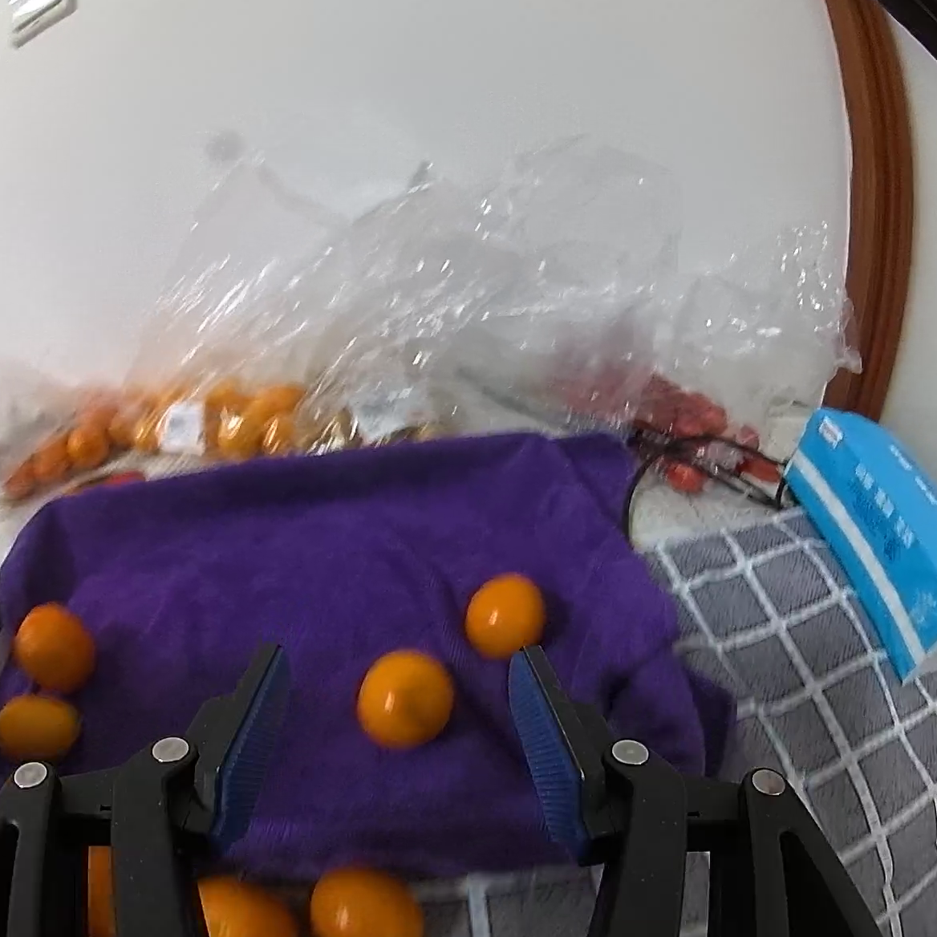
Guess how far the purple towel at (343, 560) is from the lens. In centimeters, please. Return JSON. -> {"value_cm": 25.3}
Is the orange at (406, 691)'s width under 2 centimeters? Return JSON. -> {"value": false}
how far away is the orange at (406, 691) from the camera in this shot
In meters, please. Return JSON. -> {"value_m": 0.162}
